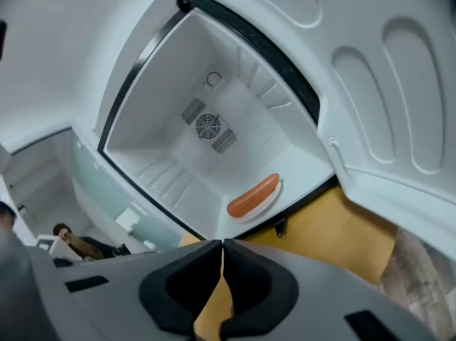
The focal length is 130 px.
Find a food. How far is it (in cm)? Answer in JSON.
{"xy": [256, 195], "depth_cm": 33.1}
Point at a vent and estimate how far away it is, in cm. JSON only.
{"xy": [228, 136], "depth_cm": 42.1}
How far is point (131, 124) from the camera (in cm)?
27.4
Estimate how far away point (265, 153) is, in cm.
43.2
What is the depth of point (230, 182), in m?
0.494
